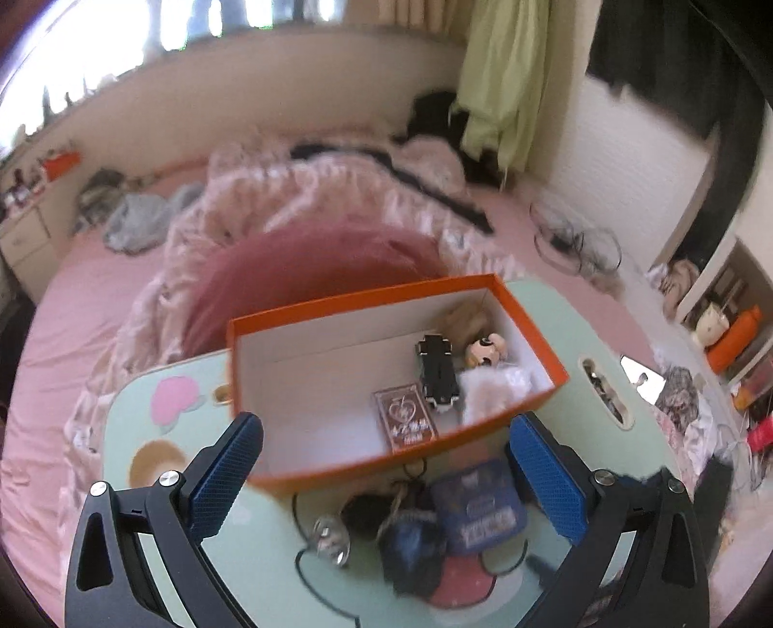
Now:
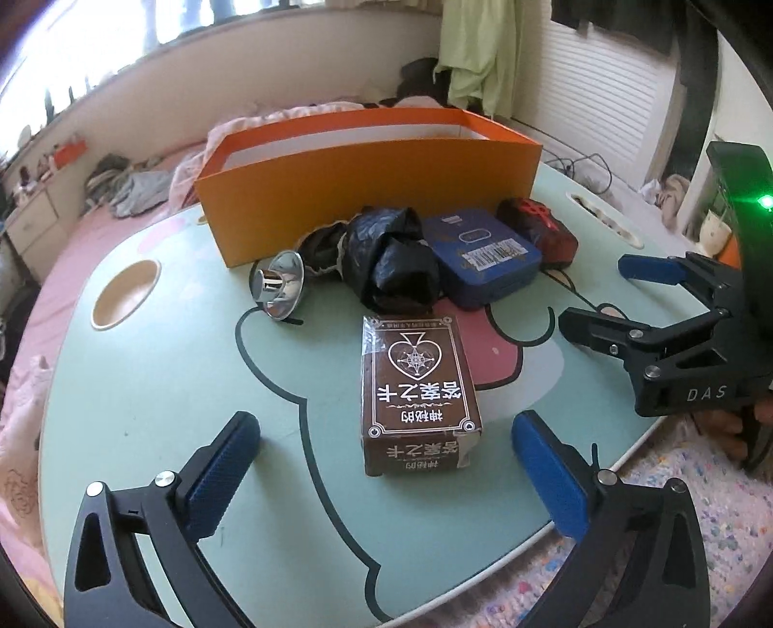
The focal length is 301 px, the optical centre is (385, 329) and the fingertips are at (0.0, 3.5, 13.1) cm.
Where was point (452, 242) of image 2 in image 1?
[459, 515]
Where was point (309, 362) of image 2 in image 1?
[357, 592]
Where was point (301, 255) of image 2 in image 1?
[346, 525]
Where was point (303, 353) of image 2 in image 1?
[351, 585]
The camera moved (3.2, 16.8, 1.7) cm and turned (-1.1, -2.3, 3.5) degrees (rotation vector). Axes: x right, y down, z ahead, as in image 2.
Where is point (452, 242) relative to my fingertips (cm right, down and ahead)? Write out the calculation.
Same point in image 1: (459, 515)
Lens distortion: too large to triangulate
Depth ≈ 15.6 cm
Right of the camera ≈ 3.6 cm
Down from the camera ≈ -4.7 cm
From the fingertips = (right, down, depth) − fingertips = (3.6, -4.7, 15.6) − (0.0, 3.5, 13.1) = (3.6, -8.2, 2.5) cm
Between the fingers? no
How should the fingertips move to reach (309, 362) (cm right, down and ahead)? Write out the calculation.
Same point in image 1: (357, 592)
Lens distortion: too large to triangulate
Depth ≈ 13.5 cm
Right of the camera = (x − centre x) × depth ÷ focal length = (309 − 385) × 13.5 ÷ 301 = -3.4 cm
Down from the camera = (y − centre y) × depth ÷ focal length = (362 − 329) × 13.5 ÷ 301 = 1.5 cm
From the fingertips = (right, down, depth) − fingertips = (-3.4, 1.5, 13.5) − (0.0, 3.5, 13.1) = (-3.4, -2.0, 0.4) cm
Between the fingers? maybe
